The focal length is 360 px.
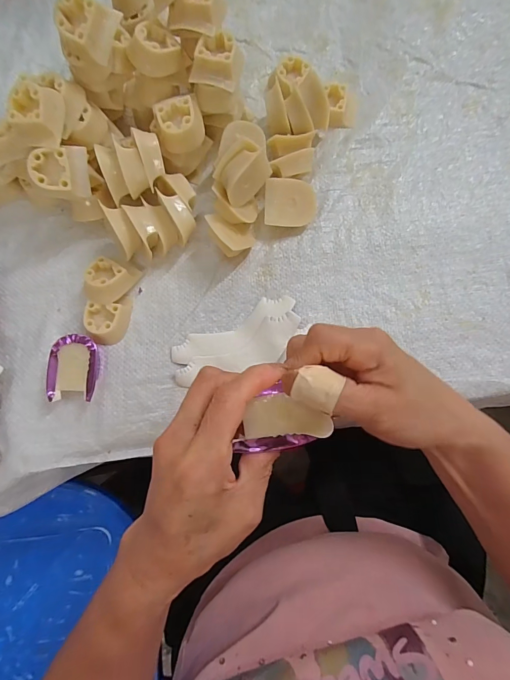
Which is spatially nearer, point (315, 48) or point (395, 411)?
point (395, 411)

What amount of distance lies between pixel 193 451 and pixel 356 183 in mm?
294

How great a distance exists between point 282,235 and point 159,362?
0.532 ft

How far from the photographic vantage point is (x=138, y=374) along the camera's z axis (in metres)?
0.32

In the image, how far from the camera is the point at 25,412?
1.009 ft

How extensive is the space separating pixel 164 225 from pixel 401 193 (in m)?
0.22

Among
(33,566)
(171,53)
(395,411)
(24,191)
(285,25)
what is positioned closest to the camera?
(395,411)

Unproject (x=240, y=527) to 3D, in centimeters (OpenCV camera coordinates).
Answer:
(-0.8, 10.1, 19.2)

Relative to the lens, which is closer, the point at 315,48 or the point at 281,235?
the point at 281,235

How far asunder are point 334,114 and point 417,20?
142mm

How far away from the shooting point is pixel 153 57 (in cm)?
28.6

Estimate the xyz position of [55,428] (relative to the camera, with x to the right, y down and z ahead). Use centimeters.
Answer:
(-17.2, 7.6, 30.8)

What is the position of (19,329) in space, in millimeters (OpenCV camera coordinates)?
(-214, -10, 324)

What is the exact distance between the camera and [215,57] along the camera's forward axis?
28.0 cm

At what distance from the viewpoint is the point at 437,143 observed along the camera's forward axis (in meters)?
0.35

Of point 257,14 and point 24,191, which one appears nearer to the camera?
point 24,191

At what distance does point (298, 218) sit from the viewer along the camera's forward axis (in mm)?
324

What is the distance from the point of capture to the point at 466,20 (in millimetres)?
370

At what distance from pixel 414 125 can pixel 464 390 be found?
0.26 m

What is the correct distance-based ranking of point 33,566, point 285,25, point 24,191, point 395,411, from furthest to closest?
point 33,566 > point 285,25 > point 24,191 > point 395,411

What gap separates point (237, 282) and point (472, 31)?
359 mm

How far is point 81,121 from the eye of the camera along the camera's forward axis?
291 mm

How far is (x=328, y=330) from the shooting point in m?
0.20
